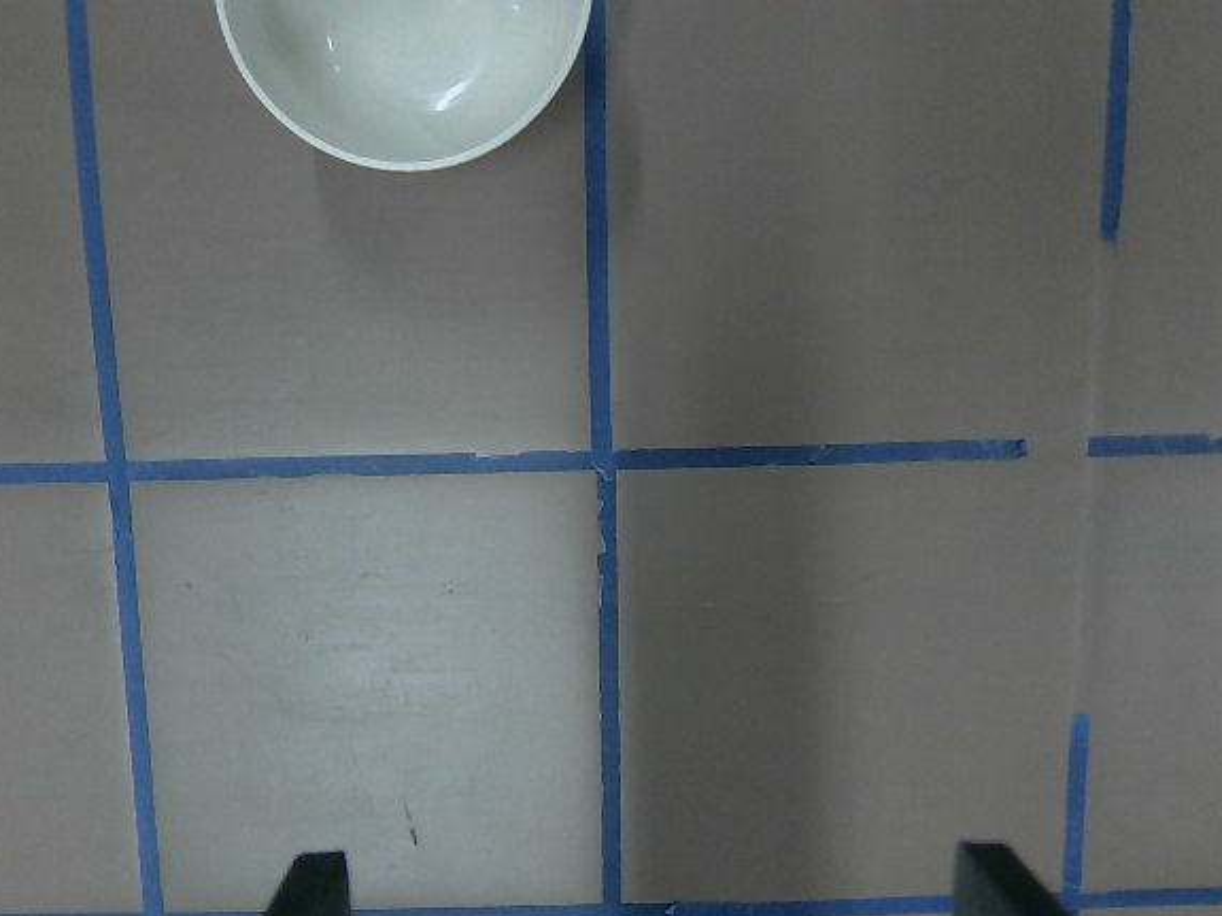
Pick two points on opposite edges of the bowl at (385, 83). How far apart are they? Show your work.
True size ≈ 12.8 cm
Edges: (249, 85), (559, 85)
Size in pixels = 559 - 249 = 310 px
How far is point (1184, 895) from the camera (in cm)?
51.7
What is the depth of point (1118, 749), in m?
0.506
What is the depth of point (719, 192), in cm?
46.6
